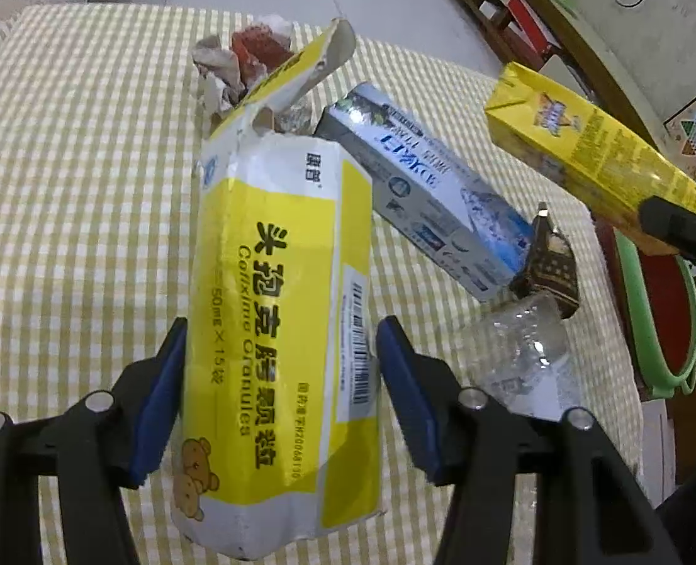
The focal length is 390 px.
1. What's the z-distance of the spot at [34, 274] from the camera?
0.137 meters.
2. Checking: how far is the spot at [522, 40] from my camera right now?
1.262 meters.
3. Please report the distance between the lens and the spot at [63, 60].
0.176 meters.
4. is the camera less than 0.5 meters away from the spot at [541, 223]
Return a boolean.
True
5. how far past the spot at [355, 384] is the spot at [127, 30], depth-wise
0.103 meters.
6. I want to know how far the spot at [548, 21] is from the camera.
1.124 meters.
